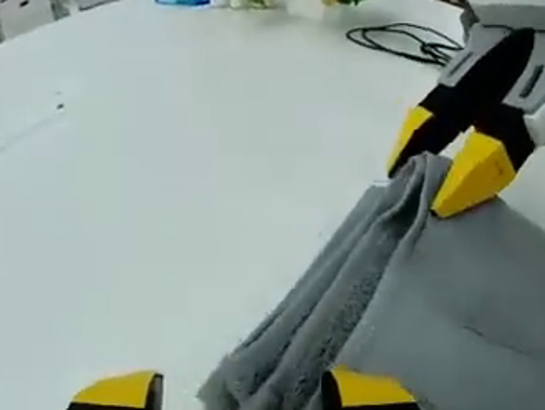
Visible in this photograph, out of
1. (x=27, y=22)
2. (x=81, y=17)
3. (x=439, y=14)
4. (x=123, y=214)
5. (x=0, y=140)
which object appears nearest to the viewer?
(x=123, y=214)

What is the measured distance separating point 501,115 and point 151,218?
22.1 cm

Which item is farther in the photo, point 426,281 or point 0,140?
point 0,140

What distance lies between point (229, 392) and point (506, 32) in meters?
0.26

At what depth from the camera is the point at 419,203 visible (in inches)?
7.14

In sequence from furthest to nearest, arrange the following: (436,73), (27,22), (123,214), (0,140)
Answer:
(27,22), (436,73), (0,140), (123,214)

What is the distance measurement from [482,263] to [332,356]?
95mm

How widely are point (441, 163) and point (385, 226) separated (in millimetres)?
53

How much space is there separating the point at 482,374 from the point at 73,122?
1.266 feet

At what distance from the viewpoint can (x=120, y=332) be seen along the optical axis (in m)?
0.16

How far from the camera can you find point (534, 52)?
0.475 ft

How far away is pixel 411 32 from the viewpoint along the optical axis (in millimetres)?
666

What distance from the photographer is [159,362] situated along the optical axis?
0.15 meters

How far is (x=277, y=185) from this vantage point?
0.26 metres

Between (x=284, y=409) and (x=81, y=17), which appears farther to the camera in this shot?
(x=81, y=17)

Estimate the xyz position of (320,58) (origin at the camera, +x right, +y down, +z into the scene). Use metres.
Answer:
(0.069, -0.206, 0.465)

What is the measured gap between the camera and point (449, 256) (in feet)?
0.54

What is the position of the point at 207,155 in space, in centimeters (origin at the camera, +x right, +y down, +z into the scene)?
(-5.2, -4.0, 27.7)

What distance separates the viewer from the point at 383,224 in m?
0.18

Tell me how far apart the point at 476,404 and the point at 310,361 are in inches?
2.84

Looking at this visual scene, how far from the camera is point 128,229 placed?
0.704 feet

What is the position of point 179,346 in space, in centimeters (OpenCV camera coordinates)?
(-4.6, 7.0, 16.2)
